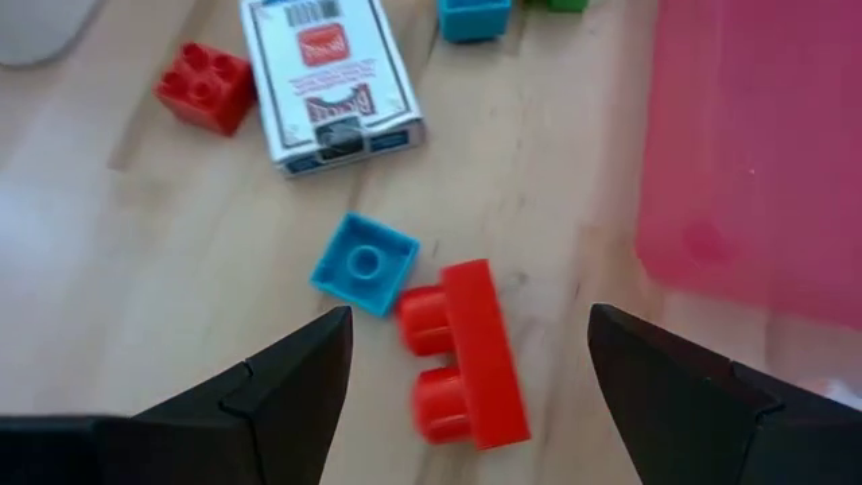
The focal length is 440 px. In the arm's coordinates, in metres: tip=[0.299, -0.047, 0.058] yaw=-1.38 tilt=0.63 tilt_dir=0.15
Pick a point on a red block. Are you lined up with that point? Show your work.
Red block: at (463, 357)
Where the gripper would land if it went straight down: (460, 336)
Offset right in the picture ≈ 0.002 m
Offset up in the picture ≈ -0.007 m
Picture right, in the arm's axes = (cos(yaw), sin(yaw)) = (cos(-1.38), sin(-1.38)) = (0.190, -0.982)
Picture up, in the arm's axes = (-sin(yaw), cos(yaw)) = (0.982, 0.190)
Move = offset right × picture right + offset up × picture up = 0.002 × (0.190, -0.982) + (-0.007) × (0.982, 0.190) = (-0.006, -0.003) m
New position = tip + move = (0.299, -0.047) + (-0.006, -0.003) = (0.293, -0.050) m
Distance to move = √((-0.006)² + (-0.003)²) = 0.007 m
Lined up (within 0.02 m)? 0.007 < 0.02, so yes
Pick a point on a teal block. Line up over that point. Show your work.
Teal block: at (364, 260)
Where the gripper would land if it went straight down: (460, 336)
Offset right in the picture ≈ -0.037 m
Offset up in the picture ≈ 0.032 m
Picture right, in the arm's axes = (cos(yaw), sin(yaw)) = (cos(-1.38), sin(-1.38)) = (0.190, -0.982)
Picture up, in the arm's axes = (-sin(yaw), cos(yaw)) = (0.982, 0.190)
Move = offset right × picture right + offset up × picture up = -0.037 × (0.190, -0.982) + 0.032 × (0.982, 0.190) = (0.024, 0.042) m
New position = tip + move = (0.299, -0.047) + (0.024, 0.042) = (0.323, -0.005) m
Distance to move = √(0.024² + 0.042²) = 0.048 m
Lined up before the move (within 0.02 m)? 0.048 ≥ 0.02, so no
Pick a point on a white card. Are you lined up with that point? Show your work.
White card: at (330, 81)
Where the gripper would land if it went straight down: (460, 336)
Offset right in the picture ≈ -0.055 m
Offset up in the picture ≈ 0.114 m
Picture right, in the arm's axes = (cos(yaw), sin(yaw)) = (cos(-1.38), sin(-1.38)) = (0.190, -0.982)
Picture up, in the arm's axes = (-sin(yaw), cos(yaw)) = (0.982, 0.190)
Move = offset right × picture right + offset up × picture up = -0.055 × (0.190, -0.982) + 0.114 × (0.982, 0.190) = (0.101, 0.076) m
New position = tip + move = (0.299, -0.047) + (0.101, 0.076) = (0.400, 0.029) m
Distance to move = √(0.101² + 0.076²) = 0.126 m
Lined up (within 0.02 m)? 0.126 ≥ 0.02, so no
